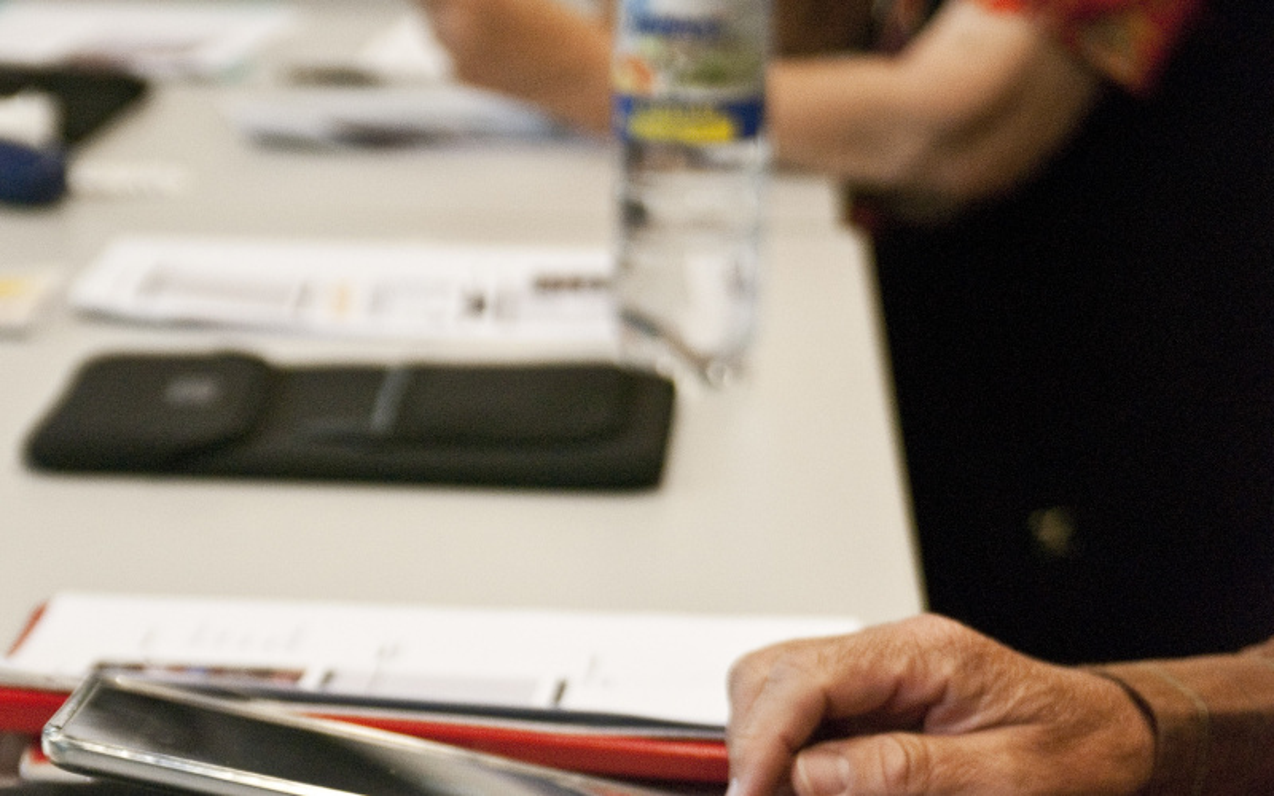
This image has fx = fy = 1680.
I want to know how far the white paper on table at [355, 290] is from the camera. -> 770mm.
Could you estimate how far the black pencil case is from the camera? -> The camera is 644mm from the black pencil case.
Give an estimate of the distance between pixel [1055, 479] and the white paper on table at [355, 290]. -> My estimate is 448mm.
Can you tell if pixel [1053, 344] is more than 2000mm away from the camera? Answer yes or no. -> No
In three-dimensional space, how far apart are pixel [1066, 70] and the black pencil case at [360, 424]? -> Close to 494mm.
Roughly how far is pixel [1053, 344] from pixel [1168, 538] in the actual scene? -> It comes to 130mm.
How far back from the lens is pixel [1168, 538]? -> It's roughly 929mm from the lens.
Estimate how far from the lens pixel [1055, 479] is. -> Its depth is about 995mm.
